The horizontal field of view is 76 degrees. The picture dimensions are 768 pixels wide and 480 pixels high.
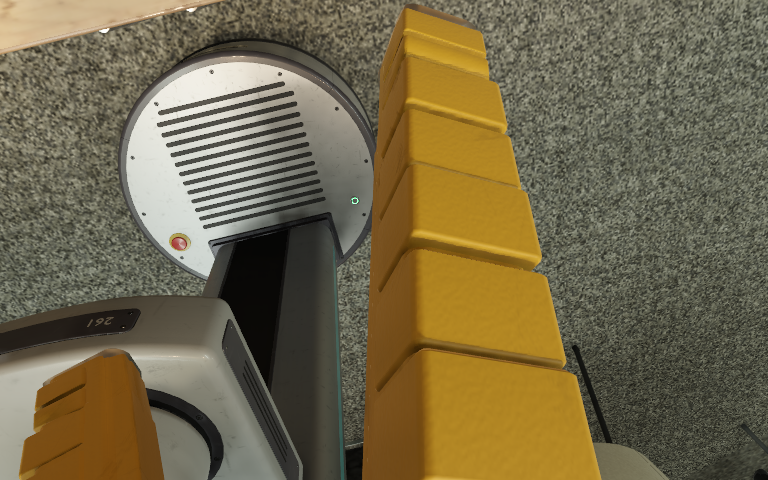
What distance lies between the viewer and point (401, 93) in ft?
0.246

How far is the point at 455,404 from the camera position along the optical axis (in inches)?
1.68

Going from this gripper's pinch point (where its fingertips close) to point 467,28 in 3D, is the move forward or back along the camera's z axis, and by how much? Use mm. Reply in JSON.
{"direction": "back", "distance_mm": 46}

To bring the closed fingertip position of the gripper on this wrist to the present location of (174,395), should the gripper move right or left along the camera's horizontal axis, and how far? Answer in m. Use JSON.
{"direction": "left", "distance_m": 0.161}

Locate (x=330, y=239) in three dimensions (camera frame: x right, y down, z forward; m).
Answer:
(-0.120, -0.001, 1.105)

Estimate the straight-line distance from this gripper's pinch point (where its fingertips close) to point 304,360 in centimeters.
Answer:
63.1

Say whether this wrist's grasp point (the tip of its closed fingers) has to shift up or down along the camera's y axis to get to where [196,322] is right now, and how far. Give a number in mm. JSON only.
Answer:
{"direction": "down", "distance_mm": 51}

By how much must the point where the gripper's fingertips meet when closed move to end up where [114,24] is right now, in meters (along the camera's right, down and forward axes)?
(-0.166, -0.161, 0.187)

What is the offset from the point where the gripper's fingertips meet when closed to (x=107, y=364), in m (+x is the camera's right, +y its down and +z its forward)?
(-0.060, 0.014, -0.010)

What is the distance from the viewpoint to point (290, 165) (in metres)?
1.075

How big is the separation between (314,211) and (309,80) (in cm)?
29.2

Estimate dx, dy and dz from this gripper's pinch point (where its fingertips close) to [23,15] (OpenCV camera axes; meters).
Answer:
(-0.220, -0.163, 0.179)

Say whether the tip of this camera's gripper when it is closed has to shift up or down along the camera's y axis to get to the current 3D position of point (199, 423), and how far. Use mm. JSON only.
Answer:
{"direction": "down", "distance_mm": 139}

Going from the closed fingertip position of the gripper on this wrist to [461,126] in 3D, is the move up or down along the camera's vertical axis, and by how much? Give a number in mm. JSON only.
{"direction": "up", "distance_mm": 35}

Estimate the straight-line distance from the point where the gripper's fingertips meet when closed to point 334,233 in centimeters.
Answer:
102.6

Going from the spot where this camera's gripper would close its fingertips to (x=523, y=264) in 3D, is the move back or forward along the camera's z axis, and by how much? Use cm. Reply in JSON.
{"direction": "back", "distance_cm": 8.0}

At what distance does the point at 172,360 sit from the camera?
1.280 feet

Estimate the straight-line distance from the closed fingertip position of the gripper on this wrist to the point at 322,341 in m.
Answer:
0.661

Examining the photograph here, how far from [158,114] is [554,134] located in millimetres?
1002

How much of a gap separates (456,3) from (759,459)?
243.0cm
